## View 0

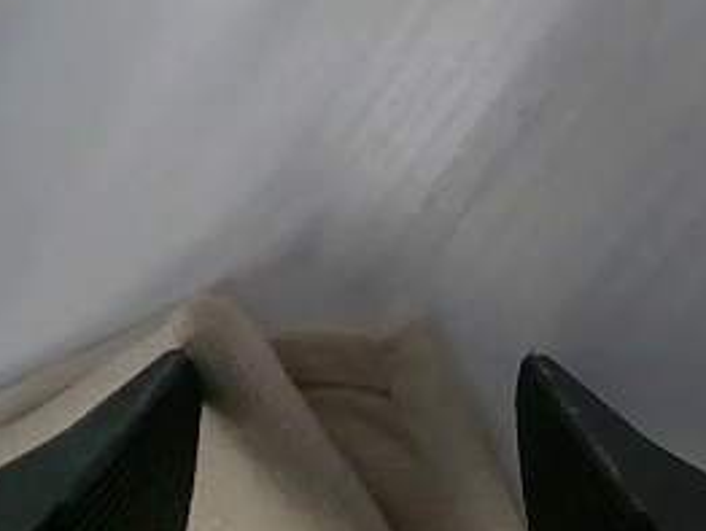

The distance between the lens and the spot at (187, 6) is 6.8 in.
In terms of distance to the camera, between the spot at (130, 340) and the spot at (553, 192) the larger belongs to the spot at (130, 340).
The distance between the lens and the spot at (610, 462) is 4.0 in.
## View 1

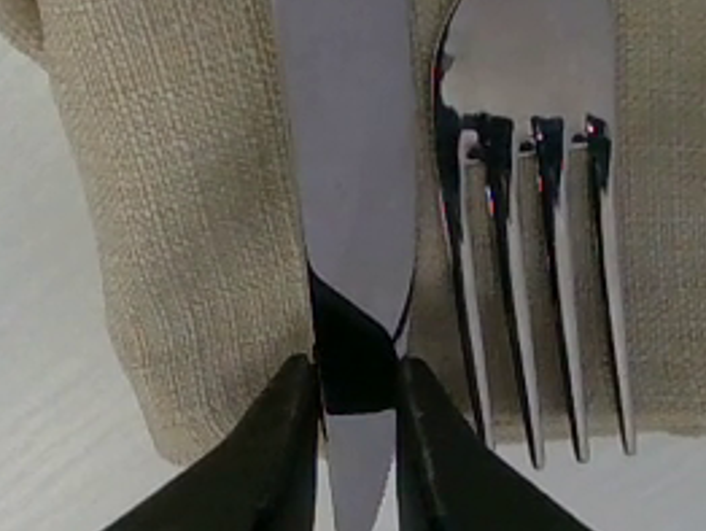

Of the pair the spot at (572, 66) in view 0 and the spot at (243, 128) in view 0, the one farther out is the spot at (243, 128) in view 0.
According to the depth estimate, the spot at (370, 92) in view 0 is 6.2 in from the camera.
